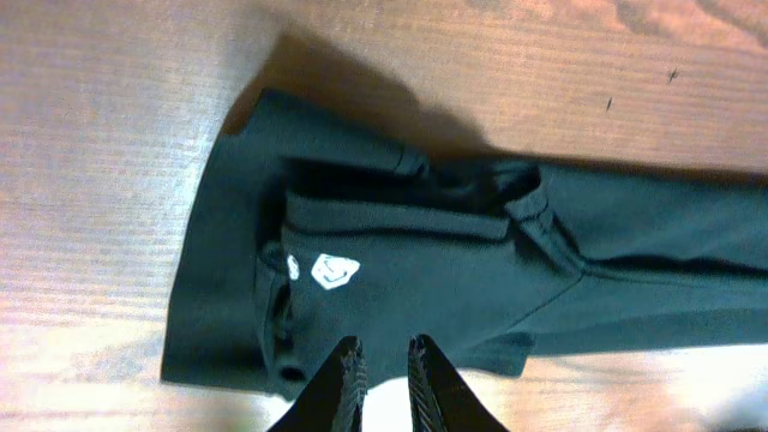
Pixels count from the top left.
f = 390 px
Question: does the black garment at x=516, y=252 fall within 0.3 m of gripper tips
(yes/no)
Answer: Yes

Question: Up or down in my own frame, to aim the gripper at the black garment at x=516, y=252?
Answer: Down

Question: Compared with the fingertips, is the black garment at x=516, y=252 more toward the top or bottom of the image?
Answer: Top

